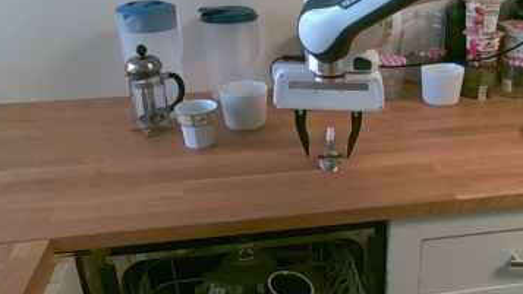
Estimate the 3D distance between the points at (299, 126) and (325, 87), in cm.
9.4
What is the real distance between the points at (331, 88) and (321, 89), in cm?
1.8
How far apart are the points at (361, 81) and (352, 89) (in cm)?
2.3
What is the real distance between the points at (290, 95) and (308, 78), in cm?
4.7
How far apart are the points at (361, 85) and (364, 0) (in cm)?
25.6
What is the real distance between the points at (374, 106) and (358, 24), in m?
0.257
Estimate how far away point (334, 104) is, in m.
1.051
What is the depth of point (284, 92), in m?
1.049
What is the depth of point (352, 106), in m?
1.050
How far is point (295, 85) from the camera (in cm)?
104.4
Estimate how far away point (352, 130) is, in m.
1.080
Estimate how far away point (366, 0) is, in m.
0.791
